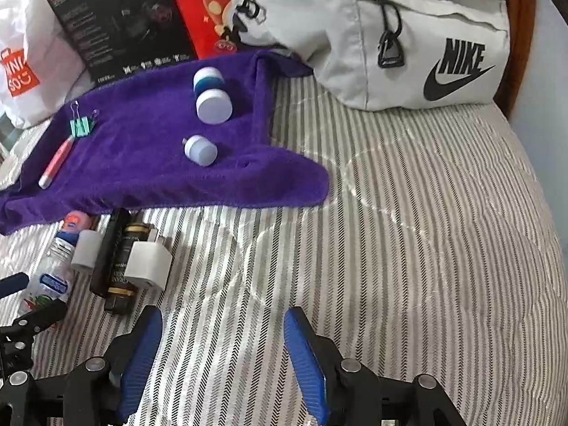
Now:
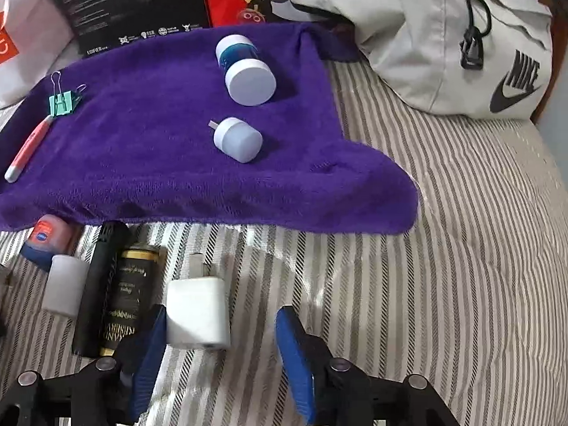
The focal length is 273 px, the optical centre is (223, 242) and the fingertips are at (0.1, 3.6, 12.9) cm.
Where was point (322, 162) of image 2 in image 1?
[243, 160]
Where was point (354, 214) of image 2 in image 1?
[271, 194]
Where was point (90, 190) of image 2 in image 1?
[105, 189]
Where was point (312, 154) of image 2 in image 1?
[240, 156]
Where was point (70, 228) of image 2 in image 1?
[90, 218]
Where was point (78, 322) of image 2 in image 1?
[95, 270]
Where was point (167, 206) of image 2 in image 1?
[151, 196]
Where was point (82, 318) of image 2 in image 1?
[97, 270]
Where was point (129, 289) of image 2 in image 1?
[128, 249]
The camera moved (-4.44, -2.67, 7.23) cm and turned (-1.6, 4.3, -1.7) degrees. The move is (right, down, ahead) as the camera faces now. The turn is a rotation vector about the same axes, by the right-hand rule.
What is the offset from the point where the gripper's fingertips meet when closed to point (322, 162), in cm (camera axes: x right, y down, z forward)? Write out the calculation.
Match in image 1: (243, 160)
Lens distortion: small
Corrected for the turn = (243, 160) rotated by (1.6, -4.3, 1.7) degrees = (225, 152)
Shift in x = 225 − 322 = -97 px
Pixels from centre = 225 − 223 = 2 px
Depth = (focal length × move right − pixels from centre × move ahead) / shift = (273 × (-4.44) − 2 × 7.23) / (-97) = (-1212.12 − 14.46) / (-97) = -1226.58 / (-97) = 12.6 cm
Right of the camera ≈ 5.0 cm
Down from the camera ≈ -4.0 cm
Offset = (right, down, depth) − fingertips = (5.0, -4.0, 12.6) − (0.1, 3.6, 12.9) = (4.9, -7.6, -0.3) cm
Between the fingers? no
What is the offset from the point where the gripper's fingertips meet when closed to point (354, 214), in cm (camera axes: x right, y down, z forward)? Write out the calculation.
Match in image 1: (271, 194)
Lens distortion: too large to triangulate
Depth by eye ≈ 12.4 cm
Right of the camera ≈ 6.5 cm
Down from the camera ≈ -1.4 cm
Offset = (right, down, depth) − fingertips = (6.5, -1.4, 12.4) − (0.1, 3.6, 12.9) = (6.4, -5.0, -0.5) cm
Between the fingers? no
